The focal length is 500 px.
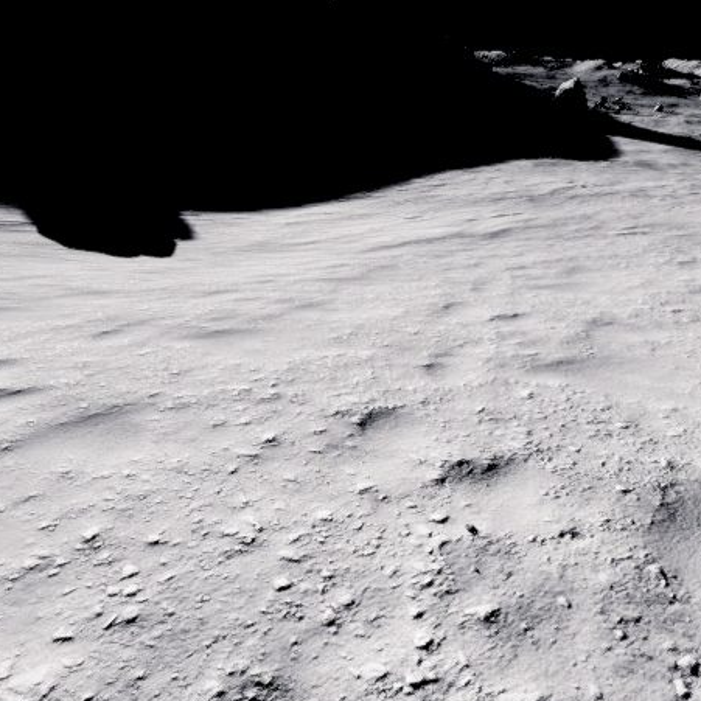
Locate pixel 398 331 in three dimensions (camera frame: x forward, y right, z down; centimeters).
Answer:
(641, 64, -22)

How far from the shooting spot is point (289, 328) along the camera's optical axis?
661cm

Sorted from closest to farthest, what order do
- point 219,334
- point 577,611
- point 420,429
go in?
point 577,611 → point 420,429 → point 219,334

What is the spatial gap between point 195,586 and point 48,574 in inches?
28.2

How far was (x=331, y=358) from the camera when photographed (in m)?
5.49

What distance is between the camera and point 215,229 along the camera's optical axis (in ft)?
62.6

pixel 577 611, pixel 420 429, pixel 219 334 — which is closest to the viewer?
pixel 577 611

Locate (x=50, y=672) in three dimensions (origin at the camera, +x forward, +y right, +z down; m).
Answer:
(1.90, -1.15, 1.24)

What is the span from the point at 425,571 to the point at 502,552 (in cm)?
43

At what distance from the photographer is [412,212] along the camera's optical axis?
71.1 ft

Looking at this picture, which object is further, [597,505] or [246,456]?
[246,456]

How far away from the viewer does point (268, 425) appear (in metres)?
3.91

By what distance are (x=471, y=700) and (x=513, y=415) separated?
2.58m

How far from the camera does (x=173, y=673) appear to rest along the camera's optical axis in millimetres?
1875

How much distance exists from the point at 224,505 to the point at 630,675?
2183 millimetres

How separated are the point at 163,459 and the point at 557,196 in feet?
76.0

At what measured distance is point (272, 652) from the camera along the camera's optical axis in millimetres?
1952

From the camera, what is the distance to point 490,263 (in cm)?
1141

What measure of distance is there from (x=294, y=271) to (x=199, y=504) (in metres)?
9.16

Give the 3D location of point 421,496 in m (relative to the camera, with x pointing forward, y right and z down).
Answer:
(2.95, 0.44, 0.90)

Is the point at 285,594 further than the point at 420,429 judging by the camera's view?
No

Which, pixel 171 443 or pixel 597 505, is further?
pixel 171 443

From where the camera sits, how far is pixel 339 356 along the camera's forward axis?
553 centimetres
